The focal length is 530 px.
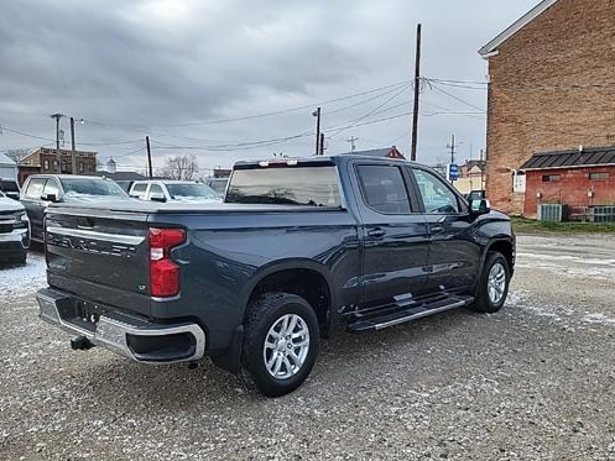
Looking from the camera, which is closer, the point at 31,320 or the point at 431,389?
the point at 431,389

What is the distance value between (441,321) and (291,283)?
260 centimetres

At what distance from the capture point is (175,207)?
3.48 meters

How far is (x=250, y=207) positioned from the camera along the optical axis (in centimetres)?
394

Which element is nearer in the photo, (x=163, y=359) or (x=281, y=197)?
(x=163, y=359)

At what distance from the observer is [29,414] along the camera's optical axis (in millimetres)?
3500

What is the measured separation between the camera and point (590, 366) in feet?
15.2

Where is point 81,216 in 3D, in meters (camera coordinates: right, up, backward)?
(-1.63, 0.10, -3.76)

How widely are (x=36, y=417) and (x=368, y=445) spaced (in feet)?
7.29

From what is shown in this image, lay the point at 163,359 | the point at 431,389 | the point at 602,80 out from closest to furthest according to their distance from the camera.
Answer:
the point at 163,359
the point at 431,389
the point at 602,80

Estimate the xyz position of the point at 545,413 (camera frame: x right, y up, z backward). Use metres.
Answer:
(1.63, -1.26, -3.65)

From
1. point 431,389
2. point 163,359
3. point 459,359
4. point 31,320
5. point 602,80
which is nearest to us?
point 163,359

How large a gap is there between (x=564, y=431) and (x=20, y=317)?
568 centimetres

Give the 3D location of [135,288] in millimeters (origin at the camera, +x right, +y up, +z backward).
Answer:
(-1094, -370, -3316)

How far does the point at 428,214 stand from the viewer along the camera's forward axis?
540 centimetres

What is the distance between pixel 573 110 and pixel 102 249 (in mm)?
26369

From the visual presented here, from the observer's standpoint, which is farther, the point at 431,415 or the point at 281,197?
the point at 281,197

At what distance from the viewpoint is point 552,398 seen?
392 cm

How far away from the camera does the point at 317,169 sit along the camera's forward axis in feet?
15.6

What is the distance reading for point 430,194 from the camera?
557 cm

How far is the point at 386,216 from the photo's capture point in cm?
481

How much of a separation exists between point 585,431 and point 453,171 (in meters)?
32.7

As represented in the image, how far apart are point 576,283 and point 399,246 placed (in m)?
5.23
